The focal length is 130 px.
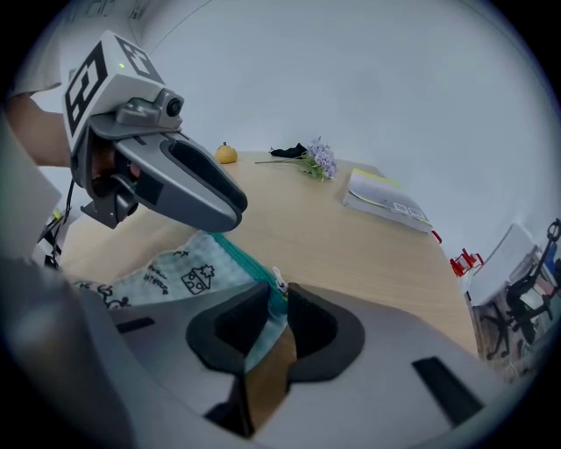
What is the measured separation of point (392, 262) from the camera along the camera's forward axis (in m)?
0.133

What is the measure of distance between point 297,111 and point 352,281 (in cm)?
80.0

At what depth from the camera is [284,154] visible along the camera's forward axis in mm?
639

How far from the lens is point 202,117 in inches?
30.48

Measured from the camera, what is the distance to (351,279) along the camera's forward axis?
121 mm

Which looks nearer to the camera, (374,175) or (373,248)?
(373,248)

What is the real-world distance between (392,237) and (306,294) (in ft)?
0.590

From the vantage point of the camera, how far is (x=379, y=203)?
217 mm

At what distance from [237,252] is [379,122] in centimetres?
81.8

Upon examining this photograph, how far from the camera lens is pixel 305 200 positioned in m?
0.256

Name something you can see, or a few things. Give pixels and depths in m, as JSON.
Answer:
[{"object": "pouch", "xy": [176, 273], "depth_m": 0.113}]

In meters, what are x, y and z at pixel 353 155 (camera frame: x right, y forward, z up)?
(0.399, 0.621, 0.349)

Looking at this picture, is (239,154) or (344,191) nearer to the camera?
(344,191)

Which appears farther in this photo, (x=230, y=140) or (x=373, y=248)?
(x=230, y=140)

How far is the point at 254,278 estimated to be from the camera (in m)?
0.123

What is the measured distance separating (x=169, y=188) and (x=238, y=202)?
0.067 metres

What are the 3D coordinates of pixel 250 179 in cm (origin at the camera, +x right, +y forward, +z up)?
(-8.3, 35.6, 11.4)

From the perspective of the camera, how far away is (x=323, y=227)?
0.189 meters
